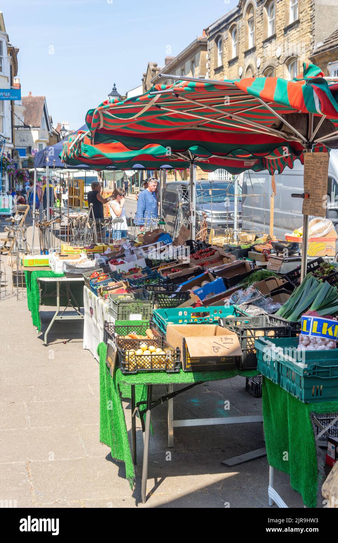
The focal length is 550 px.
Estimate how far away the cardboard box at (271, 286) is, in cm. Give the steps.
Edge pixels: (258, 290), (284, 280)
True size ≈ 30.8 cm
Size in the image = √((284 - 258)² + (290 - 280)²) = 28 px
Distance = focal length · true size / size in the image = 550 · 30.8 / 28 = 605.0 cm
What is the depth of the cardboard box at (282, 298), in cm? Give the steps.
Edge pixels: (270, 295), (290, 295)
True size ≈ 19.8 cm
Size in the image = 290 - 270 = 20 px
Distance = focal length · true size / size in the image = 550 · 19.8 / 20 = 544.5 cm
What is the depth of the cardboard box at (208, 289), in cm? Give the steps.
Edge pixels: (195, 294), (224, 281)
True size ≈ 35.5 cm
Size in the image = √((224 - 195)² + (294 - 281)²) = 32 px
Distance = focal length · true size / size in the image = 550 · 35.5 / 32 = 610.2 cm
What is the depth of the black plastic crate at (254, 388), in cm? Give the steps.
Edge pixels: (256, 375), (256, 397)
True size ≈ 24.0 cm
Size in the image = 397 - 375 = 22 px
Distance = focal length · true size / size in the image = 550 · 24.0 / 22 = 600.0 cm
